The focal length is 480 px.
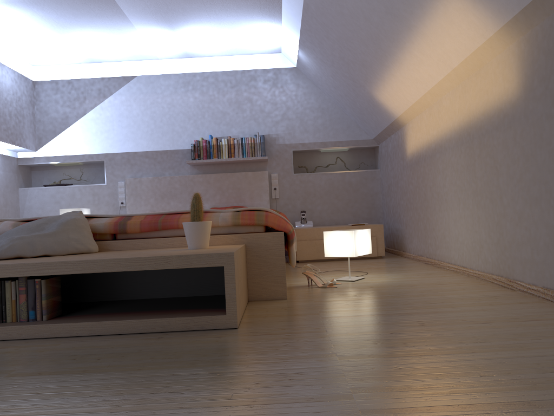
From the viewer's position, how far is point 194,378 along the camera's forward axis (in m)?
1.33

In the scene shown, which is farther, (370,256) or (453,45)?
(370,256)

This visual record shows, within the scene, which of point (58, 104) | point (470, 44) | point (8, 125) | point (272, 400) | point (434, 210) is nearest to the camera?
point (272, 400)

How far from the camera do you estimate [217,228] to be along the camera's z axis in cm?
270

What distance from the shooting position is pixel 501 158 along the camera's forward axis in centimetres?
258

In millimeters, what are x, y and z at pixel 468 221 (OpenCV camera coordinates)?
(1224, 85, 3062)

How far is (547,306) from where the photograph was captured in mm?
2019

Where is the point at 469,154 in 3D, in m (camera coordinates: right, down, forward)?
(1.20, -0.34, 3.00)

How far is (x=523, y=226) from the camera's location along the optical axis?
7.78 ft

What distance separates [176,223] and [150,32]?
296cm

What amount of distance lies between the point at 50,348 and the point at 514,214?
7.29 feet

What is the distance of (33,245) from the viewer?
229 centimetres

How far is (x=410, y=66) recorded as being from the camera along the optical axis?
135 inches

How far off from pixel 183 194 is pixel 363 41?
275 cm

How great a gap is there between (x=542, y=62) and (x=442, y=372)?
1.57 meters

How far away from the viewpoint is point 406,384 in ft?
3.91

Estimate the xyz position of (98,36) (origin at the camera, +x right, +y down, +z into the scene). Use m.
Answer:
(-1.81, -1.74, 4.87)

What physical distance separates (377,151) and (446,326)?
13.5ft

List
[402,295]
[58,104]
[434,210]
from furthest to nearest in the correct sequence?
[58,104], [434,210], [402,295]

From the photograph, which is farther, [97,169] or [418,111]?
[97,169]

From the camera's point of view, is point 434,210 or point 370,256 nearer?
point 434,210

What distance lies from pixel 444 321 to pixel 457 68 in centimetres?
177

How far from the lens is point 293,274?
12.1 ft
